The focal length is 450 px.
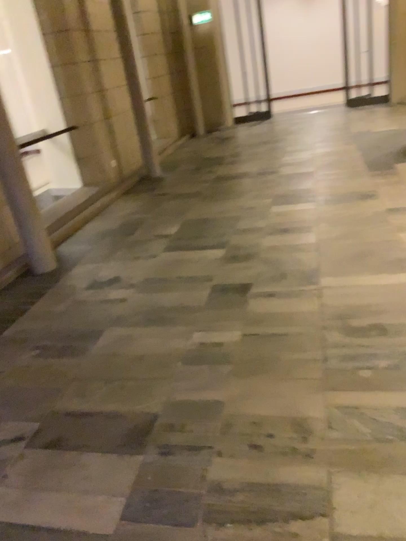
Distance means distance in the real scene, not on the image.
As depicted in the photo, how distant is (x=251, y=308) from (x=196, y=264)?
890mm

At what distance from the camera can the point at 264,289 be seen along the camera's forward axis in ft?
10.2

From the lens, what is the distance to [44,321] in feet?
10.4

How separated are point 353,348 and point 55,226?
357 centimetres

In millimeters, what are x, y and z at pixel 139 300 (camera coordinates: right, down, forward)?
(-446, 253, 3234)

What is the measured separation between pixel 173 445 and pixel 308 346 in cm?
91

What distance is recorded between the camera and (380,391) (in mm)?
2057

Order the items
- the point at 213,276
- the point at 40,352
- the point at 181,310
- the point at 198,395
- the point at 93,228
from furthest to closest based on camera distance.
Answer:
the point at 93,228
the point at 213,276
the point at 181,310
the point at 40,352
the point at 198,395

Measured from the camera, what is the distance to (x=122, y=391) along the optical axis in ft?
7.68

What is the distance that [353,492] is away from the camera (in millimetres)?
1617

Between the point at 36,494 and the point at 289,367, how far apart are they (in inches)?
50.2

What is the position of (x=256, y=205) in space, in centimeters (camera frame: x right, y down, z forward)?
(58, -64, 486)

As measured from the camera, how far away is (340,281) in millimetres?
3039

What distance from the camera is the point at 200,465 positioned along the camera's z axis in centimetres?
183

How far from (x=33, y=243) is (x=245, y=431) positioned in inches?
106

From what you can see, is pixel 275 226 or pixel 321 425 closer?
pixel 321 425

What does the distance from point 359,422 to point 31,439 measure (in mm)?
1476

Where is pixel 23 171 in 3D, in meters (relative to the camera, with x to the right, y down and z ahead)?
(-1.52, -0.80, 3.85)

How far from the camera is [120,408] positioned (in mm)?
2225

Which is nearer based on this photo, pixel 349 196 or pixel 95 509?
pixel 95 509

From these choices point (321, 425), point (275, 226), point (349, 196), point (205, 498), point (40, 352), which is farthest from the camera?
point (349, 196)

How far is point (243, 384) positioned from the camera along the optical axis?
2.24 meters
